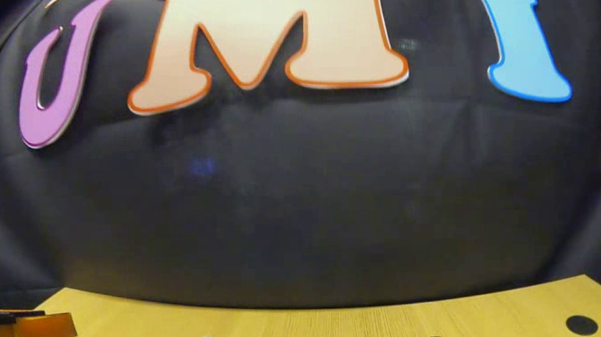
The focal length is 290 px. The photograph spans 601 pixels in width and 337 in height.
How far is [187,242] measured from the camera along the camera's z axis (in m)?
0.363

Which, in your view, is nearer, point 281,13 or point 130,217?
point 281,13

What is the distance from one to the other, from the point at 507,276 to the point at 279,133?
42.8 centimetres

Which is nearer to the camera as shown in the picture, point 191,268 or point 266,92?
point 266,92

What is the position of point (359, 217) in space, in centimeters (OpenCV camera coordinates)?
(7.3, 6.9, 34.5)

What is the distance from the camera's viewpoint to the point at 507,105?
0.320 meters

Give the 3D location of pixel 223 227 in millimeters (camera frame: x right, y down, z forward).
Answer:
(-102, 82, 355)

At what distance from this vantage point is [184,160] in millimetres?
345

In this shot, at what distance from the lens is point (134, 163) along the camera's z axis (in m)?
0.348

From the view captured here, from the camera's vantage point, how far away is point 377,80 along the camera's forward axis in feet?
1.085

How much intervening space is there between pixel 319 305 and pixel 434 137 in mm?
309

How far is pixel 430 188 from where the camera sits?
336 millimetres

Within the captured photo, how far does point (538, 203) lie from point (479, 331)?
0.247 metres

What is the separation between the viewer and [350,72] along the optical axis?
33.1 centimetres

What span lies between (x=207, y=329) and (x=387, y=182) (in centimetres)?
33.9

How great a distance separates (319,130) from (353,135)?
41 mm

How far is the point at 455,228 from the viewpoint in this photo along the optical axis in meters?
0.339

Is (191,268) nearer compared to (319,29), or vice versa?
(319,29)

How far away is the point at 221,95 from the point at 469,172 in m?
0.334

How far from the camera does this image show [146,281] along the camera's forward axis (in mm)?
383

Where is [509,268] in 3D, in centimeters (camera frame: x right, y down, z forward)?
(33.2, 17.0, 34.1)
